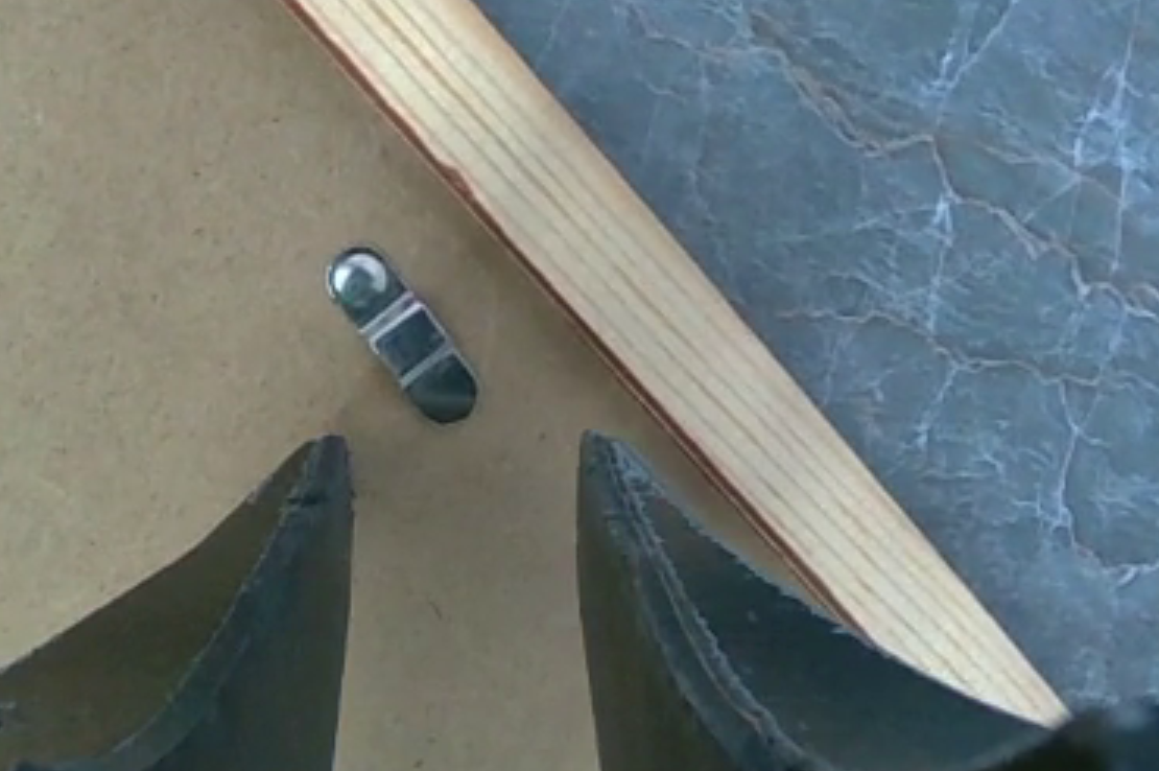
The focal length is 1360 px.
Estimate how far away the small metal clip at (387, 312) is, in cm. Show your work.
Physical span ≈ 2.4 cm
Endpoints: (345, 256), (465, 416)
Span in pixels = √((465 − 345)² + (416 − 256)²) = 200 px
Depth = focal length × physical span / span in pixels = 1360 × 2.4 / 200 = 16.3 cm
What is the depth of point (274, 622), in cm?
9.3
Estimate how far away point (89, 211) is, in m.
0.146
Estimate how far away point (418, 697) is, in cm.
16.4
